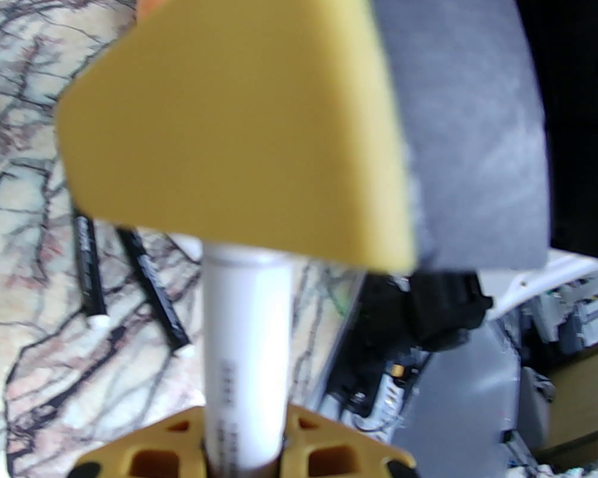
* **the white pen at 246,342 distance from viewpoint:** 6 centimetres
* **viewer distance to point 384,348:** 42 centimetres
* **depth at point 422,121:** 4 centimetres
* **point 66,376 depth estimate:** 21 centimetres
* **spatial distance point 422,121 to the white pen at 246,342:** 4 centimetres
